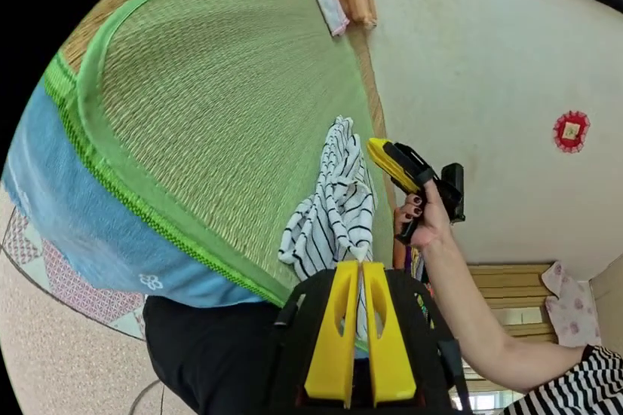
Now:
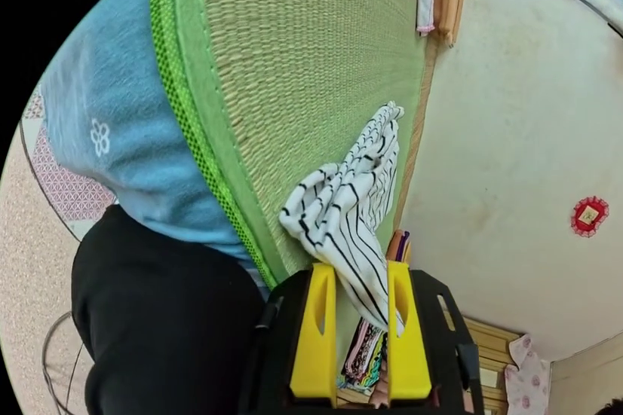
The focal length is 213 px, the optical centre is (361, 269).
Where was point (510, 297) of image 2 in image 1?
[526, 232]
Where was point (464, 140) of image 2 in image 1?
[425, 104]
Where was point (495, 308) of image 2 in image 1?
[516, 247]
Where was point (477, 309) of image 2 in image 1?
[497, 253]
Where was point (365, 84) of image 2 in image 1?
[306, 127]
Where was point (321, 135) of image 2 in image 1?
[290, 199]
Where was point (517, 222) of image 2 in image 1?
[505, 160]
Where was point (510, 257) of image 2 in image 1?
[512, 195]
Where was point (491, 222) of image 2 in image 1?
[480, 169]
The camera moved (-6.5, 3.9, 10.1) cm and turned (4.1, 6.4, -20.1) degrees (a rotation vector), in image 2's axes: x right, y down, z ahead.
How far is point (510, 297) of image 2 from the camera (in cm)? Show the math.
Same point in image 1: (526, 232)
Lens distortion: too large to triangulate
Depth by eye: about 231.0 cm
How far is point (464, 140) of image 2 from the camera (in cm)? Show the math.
Same point in image 1: (425, 104)
Lens distortion: too large to triangulate
Depth by eye: about 131.5 cm
